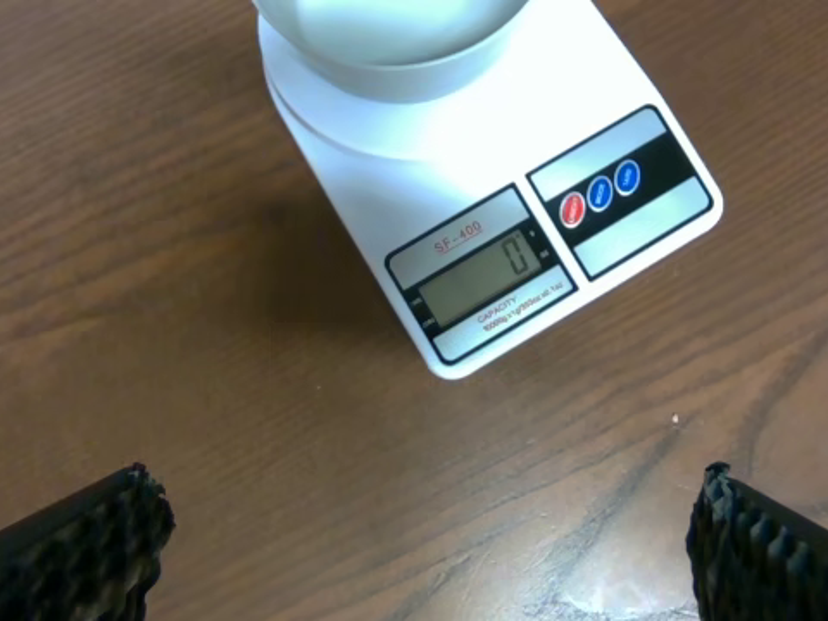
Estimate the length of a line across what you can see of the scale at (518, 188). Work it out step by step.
True size ~ 15.0 cm
Edges: (338, 212), (621, 43)
Size in the image = sqrt((621 - 338)**2 + (212 - 43)**2) = 330 px
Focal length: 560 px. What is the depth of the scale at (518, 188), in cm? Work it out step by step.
Depth = focal length * true size / size in the image = 560 * 15.0 / 330 = 25.5 cm
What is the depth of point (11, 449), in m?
0.26
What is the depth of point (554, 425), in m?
0.25
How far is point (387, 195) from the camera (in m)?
0.25
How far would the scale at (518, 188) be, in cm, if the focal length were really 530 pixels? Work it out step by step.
Depth = focal length * true size / size in the image = 530 * 15.0 / 330 = 24.1 cm
